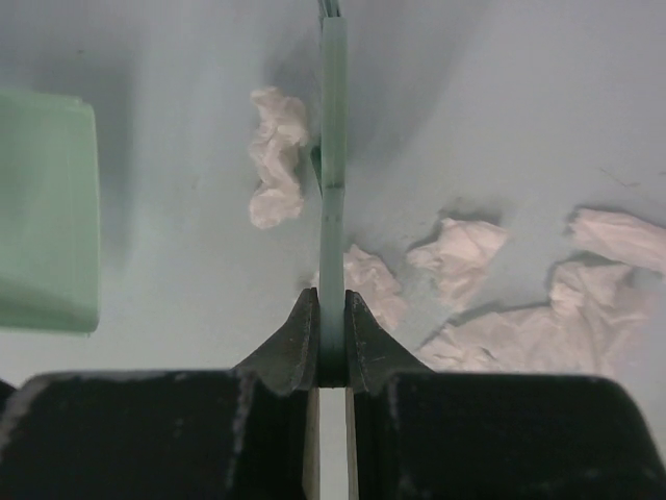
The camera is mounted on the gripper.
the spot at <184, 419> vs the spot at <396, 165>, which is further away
the spot at <396, 165>
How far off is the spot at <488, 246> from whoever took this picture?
roughly 0.282 metres
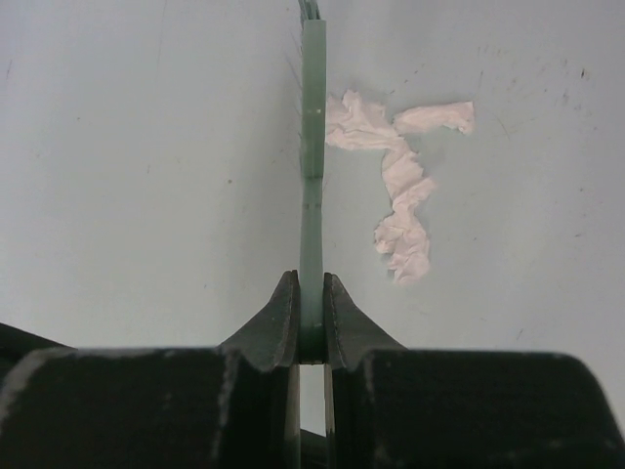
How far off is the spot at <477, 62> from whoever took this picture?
roughly 0.422 metres
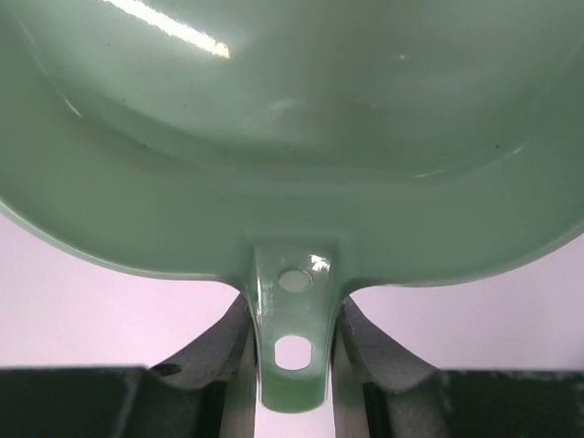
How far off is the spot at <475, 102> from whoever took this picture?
roughly 0.097 metres
